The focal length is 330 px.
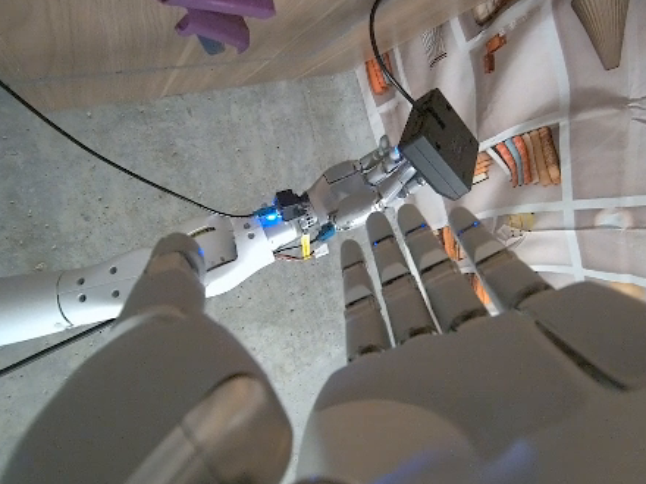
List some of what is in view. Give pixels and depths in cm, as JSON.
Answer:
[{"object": "speaker", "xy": [438, 143], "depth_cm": 34.3}]

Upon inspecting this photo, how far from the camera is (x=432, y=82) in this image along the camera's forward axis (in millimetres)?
784

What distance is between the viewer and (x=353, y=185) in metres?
0.465

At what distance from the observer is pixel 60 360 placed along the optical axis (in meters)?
0.772

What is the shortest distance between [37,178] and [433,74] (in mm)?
863

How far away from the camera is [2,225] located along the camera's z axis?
2.351 feet

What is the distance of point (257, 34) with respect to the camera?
524 mm

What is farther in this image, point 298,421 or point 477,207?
point 298,421

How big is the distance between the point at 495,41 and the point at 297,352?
914mm

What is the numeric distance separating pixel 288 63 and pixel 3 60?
45.5 centimetres

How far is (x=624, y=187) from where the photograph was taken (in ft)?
1.621

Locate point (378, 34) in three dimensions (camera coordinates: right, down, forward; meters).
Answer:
(0.118, -0.389, 0.668)

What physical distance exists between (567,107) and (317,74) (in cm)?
62.9

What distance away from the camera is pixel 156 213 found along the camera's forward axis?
82.7cm

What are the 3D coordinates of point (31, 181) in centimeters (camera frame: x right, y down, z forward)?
(-55.8, -10.8, 72.9)

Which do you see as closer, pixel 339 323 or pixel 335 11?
pixel 335 11

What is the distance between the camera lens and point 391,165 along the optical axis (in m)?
0.433
